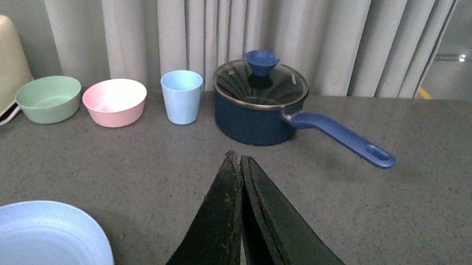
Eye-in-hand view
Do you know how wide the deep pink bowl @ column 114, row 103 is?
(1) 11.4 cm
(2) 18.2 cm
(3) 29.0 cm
(1) 11.4 cm
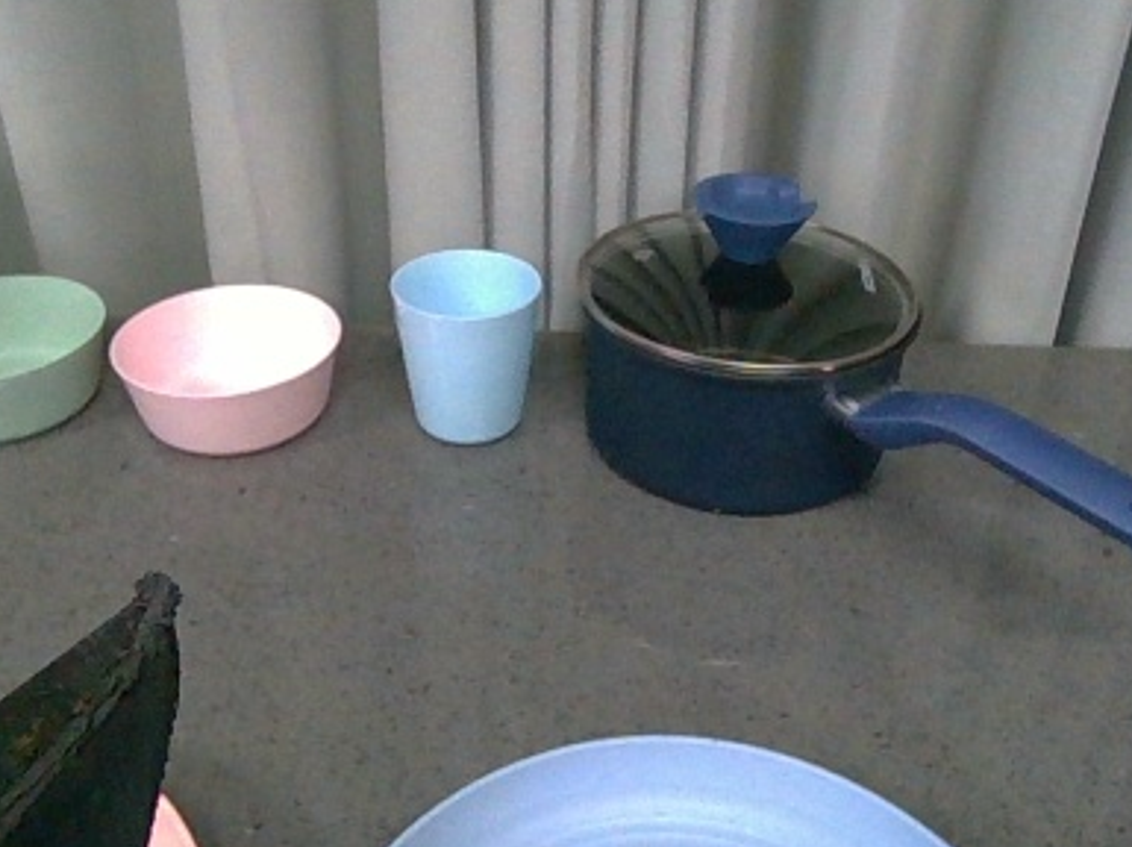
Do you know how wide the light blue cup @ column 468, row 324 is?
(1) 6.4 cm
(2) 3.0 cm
(1) 6.4 cm
